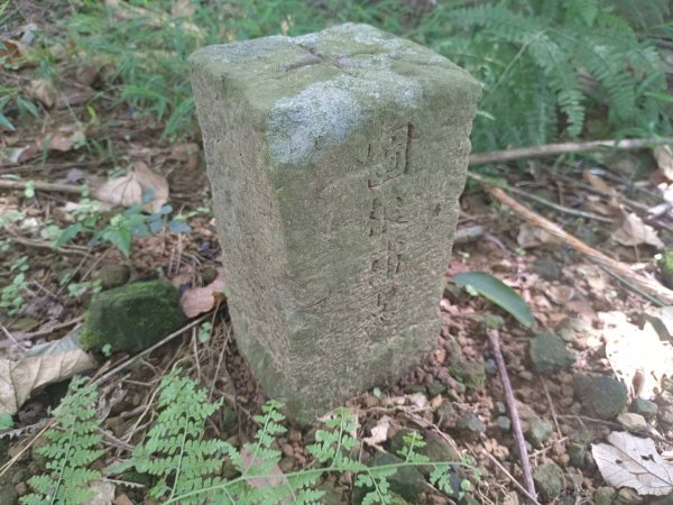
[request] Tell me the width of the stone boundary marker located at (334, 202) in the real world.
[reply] 0.199 m
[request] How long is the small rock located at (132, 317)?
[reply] 0.105 m
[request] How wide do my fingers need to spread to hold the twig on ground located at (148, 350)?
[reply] 0.005 m
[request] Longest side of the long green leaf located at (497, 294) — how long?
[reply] 0.098 m
